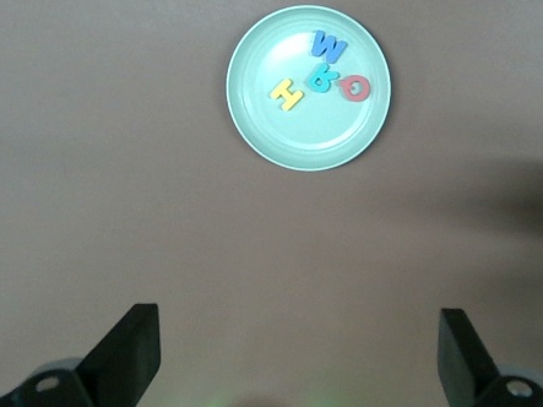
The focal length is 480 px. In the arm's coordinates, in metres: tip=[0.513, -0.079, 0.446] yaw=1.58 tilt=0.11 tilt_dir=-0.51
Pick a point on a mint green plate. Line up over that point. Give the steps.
Mint green plate: at (332, 119)
Spot straight below the gripper: (341, 136)
Offset right in the image ≈ -0.010 m
Offset up in the image ≈ 0.022 m
Image right, in the arm's axes = (cos(yaw), sin(yaw)) = (cos(1.58), sin(1.58)) = (-0.009, 1.000)
Image up, in the arm's axes = (-sin(yaw), cos(yaw)) = (-1.000, -0.009)
Move = offset right × image right + offset up × image up = -0.010 × (-0.009, 1.000) + 0.022 × (-1.000, -0.009) = (-0.022, -0.010) m
Target = tip + move = (0.513, -0.079) + (-0.022, -0.010) = (0.491, -0.089) m
Length of the move = √((-0.022)² + (-0.010)²) = 0.024 m
Already lined up (within 0.02 m)? 0.024 ≥ 0.02, so no
